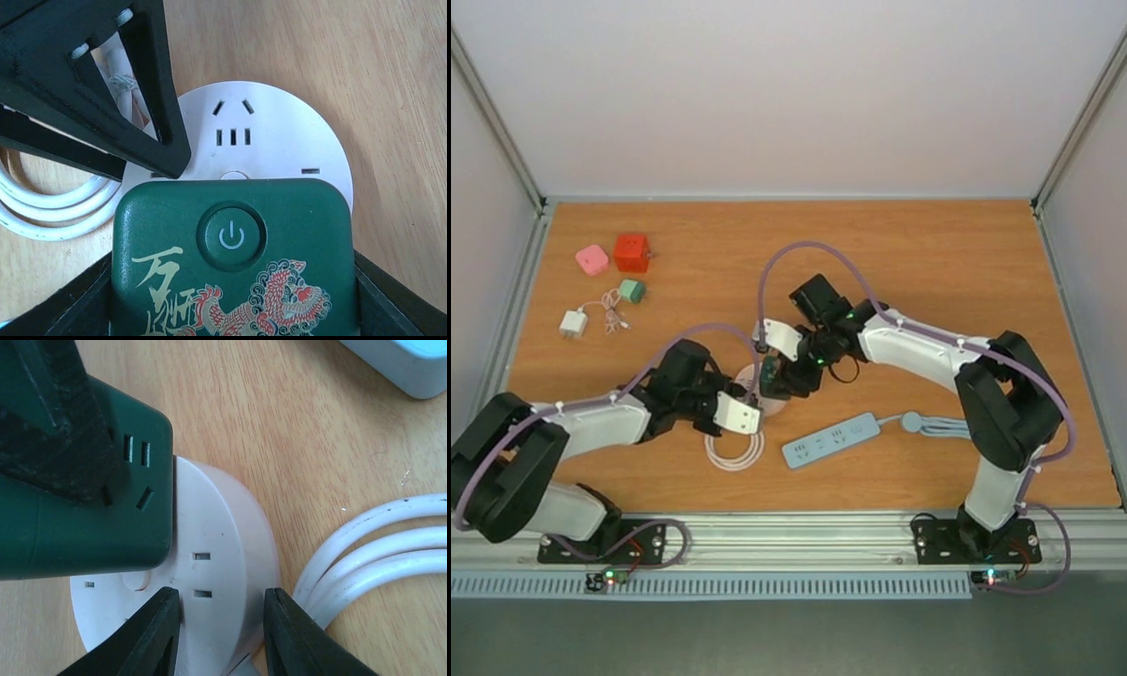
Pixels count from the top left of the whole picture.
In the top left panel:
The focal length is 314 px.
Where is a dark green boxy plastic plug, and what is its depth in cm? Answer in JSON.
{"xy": [234, 265], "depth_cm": 6.9}
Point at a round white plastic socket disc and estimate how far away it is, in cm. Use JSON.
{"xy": [285, 134], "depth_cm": 13.6}
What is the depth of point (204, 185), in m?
0.074
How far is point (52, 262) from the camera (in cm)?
17.3
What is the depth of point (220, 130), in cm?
13.8
